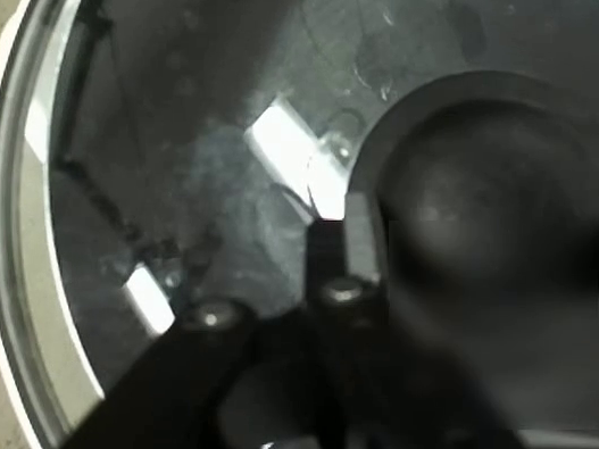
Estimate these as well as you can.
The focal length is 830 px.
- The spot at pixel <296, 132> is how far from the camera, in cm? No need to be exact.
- Approximately 21 centimeters.
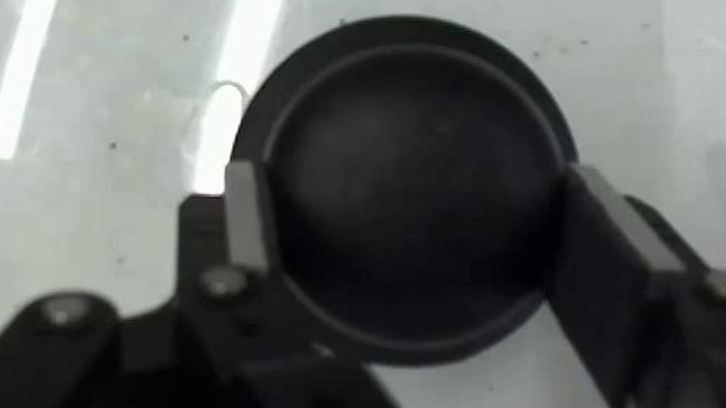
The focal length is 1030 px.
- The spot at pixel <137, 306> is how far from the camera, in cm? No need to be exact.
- Approximately 22 centimeters.
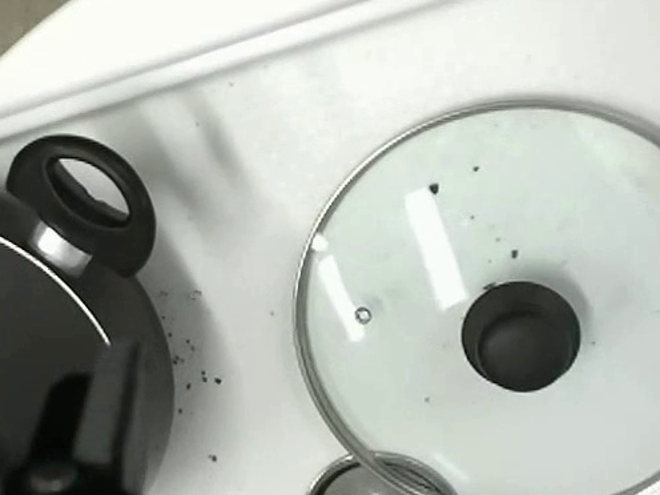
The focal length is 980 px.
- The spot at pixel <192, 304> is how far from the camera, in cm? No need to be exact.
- Approximately 59 centimeters.
